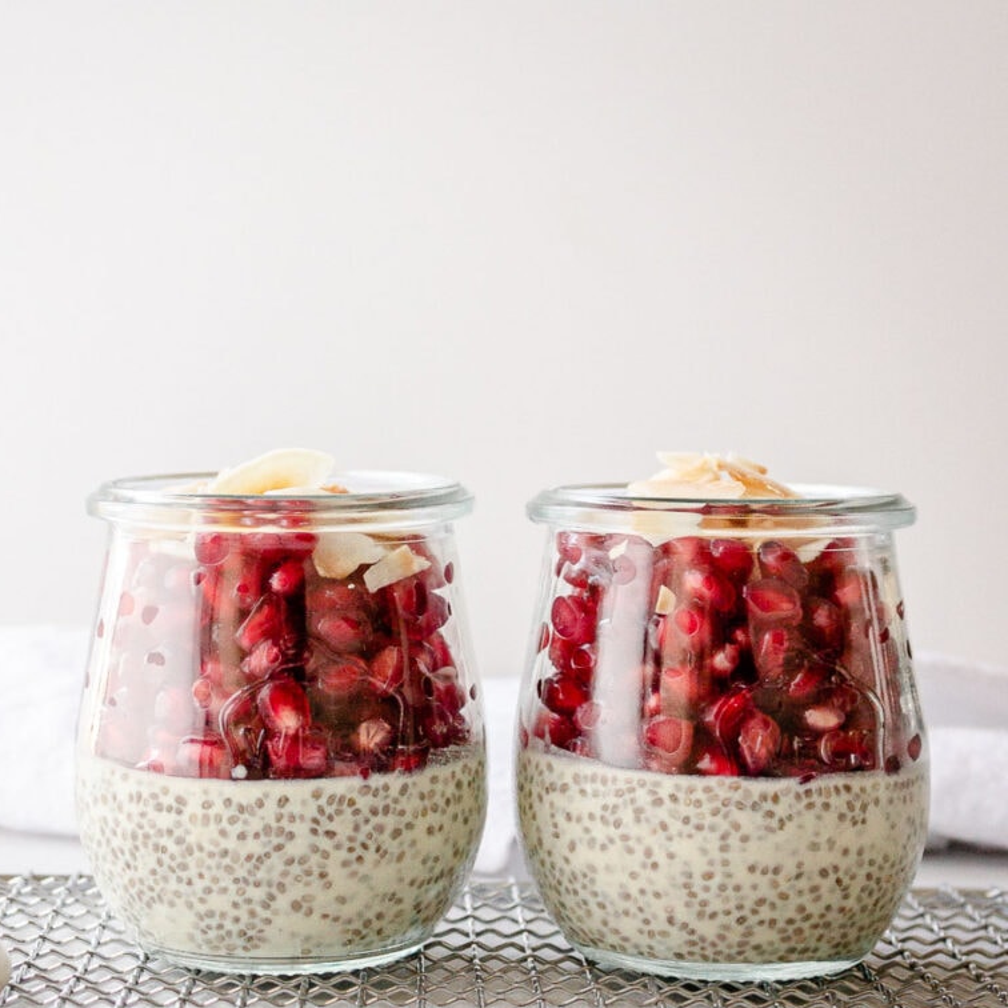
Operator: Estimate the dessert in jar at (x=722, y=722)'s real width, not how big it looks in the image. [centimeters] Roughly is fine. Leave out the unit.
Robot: 7
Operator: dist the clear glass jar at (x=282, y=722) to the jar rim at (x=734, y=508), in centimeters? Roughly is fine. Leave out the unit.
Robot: 8
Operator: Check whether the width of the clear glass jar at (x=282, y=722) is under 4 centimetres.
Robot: nope
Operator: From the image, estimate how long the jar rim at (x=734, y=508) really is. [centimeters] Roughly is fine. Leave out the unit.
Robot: 7
